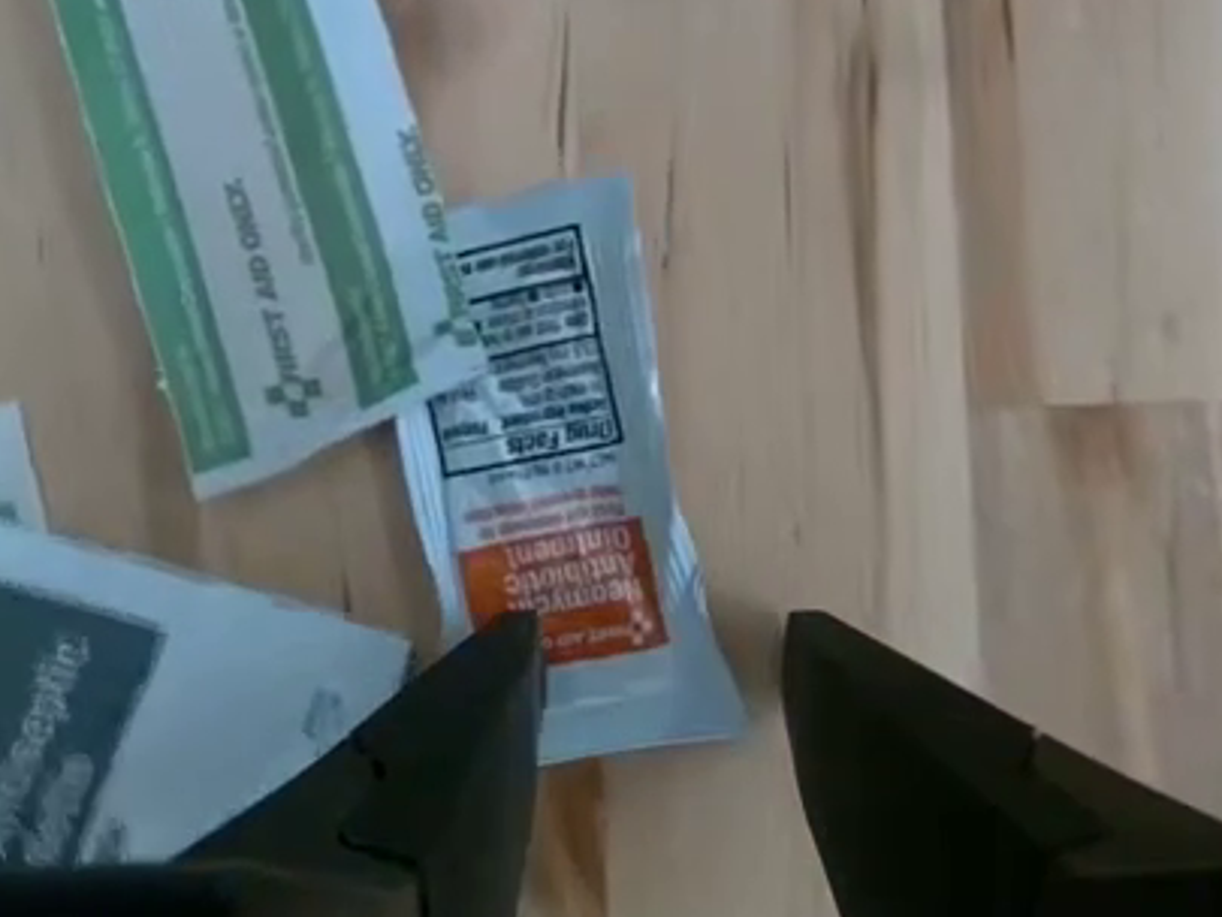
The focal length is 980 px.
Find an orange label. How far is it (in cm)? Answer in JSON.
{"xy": [568, 589], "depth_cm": 9.2}
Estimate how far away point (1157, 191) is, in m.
0.095
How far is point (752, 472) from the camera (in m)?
0.093
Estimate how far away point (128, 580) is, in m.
0.087
